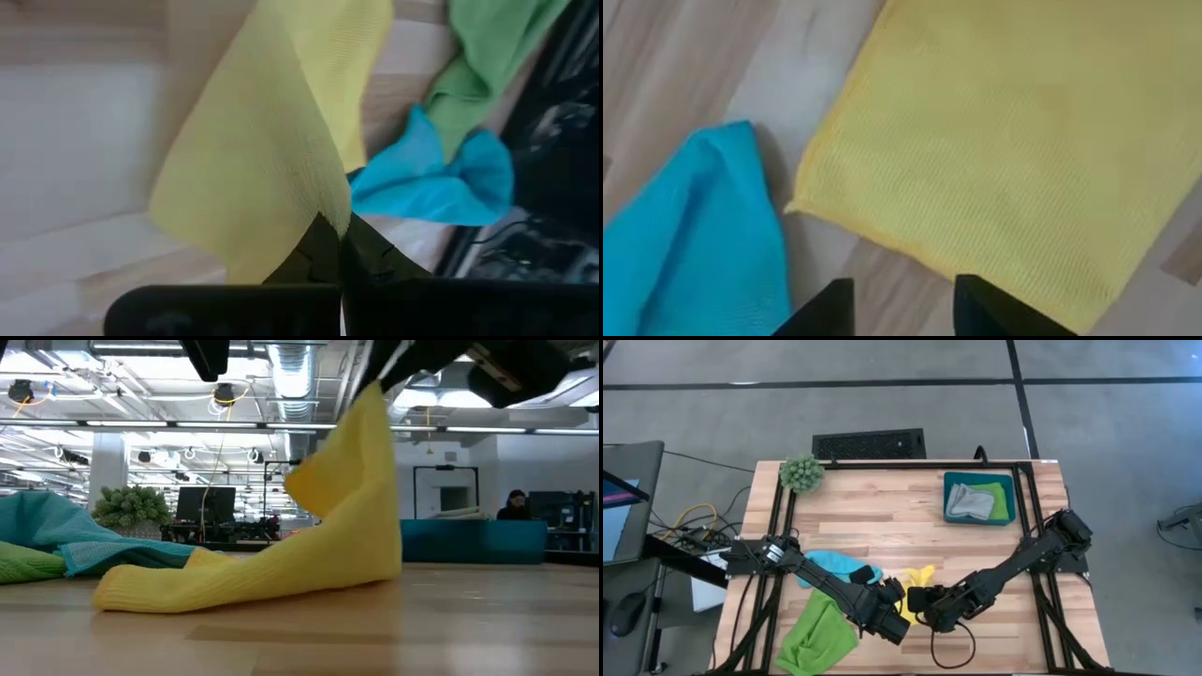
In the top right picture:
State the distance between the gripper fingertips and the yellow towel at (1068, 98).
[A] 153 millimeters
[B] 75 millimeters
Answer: A
